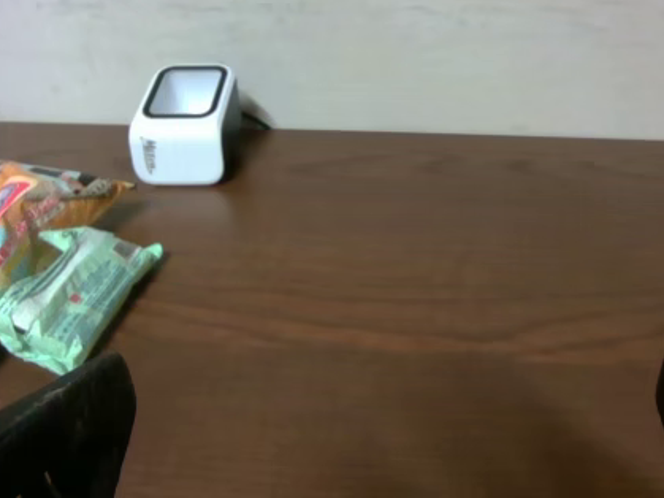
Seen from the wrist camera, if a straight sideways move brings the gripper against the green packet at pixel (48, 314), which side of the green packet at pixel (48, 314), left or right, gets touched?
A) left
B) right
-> B
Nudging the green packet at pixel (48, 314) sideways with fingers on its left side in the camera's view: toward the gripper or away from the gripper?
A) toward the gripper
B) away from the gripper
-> A
